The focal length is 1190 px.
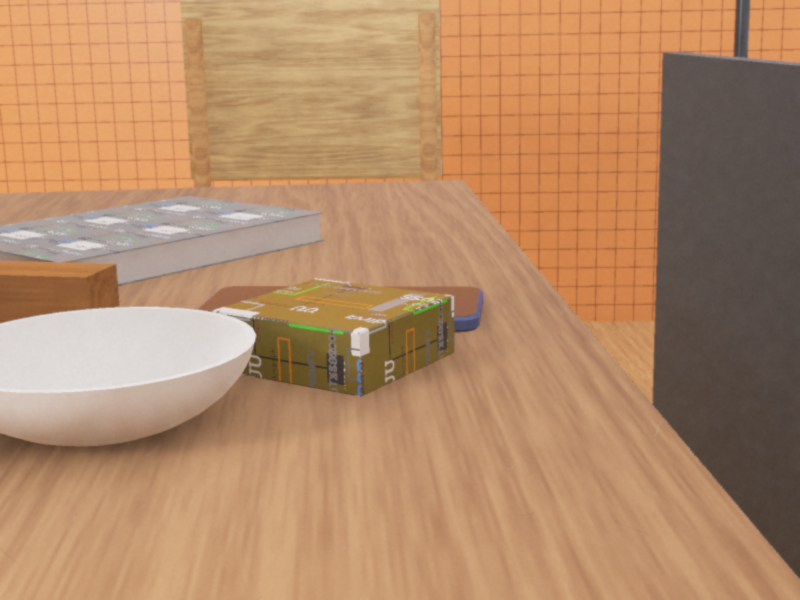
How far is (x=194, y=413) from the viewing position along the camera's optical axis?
45.0 cm

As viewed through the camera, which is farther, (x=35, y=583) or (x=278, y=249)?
(x=278, y=249)

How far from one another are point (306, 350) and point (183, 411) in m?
0.087

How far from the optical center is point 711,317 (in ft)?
3.418

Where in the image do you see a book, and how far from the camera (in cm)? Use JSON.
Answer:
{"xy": [161, 236], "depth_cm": 77.2}

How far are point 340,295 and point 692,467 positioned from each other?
205 mm

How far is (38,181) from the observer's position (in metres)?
3.218

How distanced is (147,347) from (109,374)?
0.020m

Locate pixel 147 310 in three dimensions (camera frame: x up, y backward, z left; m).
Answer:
(-0.005, -0.528, 0.112)

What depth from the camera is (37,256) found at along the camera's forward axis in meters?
0.714

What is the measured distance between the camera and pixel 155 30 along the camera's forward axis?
3109 millimetres

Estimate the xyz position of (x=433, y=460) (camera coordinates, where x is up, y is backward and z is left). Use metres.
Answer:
(-0.058, -0.429, -0.012)

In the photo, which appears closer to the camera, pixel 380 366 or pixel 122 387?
pixel 122 387

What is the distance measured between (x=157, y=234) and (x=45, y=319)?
0.877 ft

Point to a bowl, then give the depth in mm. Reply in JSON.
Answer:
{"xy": [115, 361], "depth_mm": 520}

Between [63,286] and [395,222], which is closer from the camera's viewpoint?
[63,286]

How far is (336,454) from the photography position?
437mm

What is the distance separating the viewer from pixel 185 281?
73.7cm

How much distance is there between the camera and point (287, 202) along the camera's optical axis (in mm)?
1050
